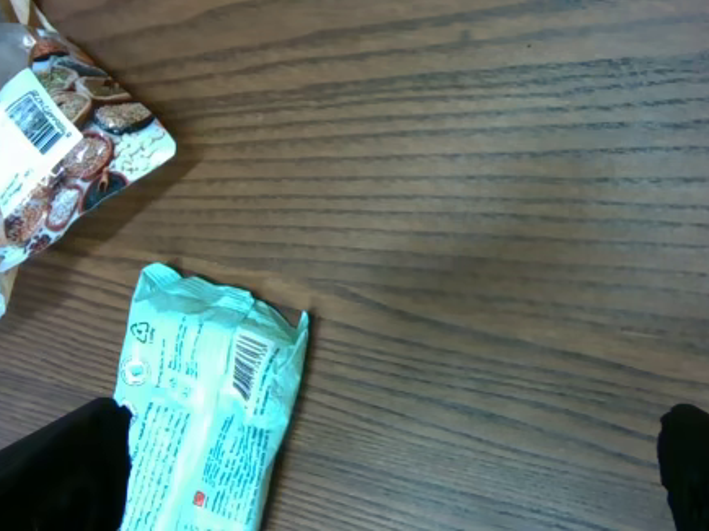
What is the forward (approach-axis) distance from the jaw tips to the pale green packet located at x=211, y=360? No need to be exact.
96 millimeters.
Could you tell me how far to the left or right the pale green packet located at x=211, y=360 is from the fingers? No need to be exact.
Left 78 millimeters.
